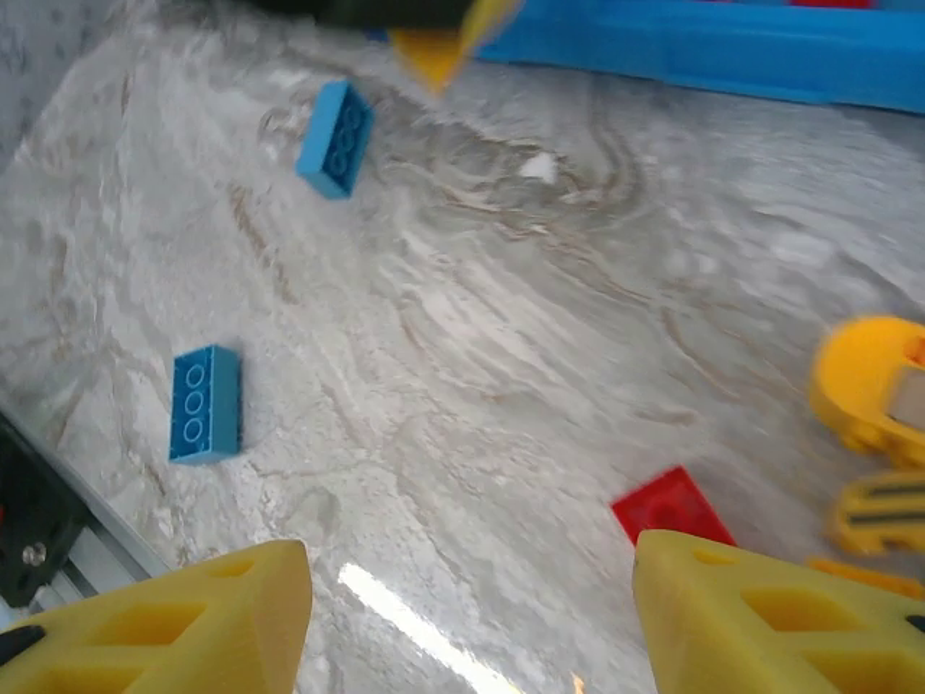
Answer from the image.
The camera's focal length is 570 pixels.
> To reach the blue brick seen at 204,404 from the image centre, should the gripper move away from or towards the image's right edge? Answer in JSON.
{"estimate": "away from"}
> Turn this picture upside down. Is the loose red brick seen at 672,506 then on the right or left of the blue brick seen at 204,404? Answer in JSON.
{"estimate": "left"}
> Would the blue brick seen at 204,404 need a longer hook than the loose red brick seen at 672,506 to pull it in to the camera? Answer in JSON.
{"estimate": "yes"}
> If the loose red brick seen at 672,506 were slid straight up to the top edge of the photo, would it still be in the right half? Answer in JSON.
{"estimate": "yes"}
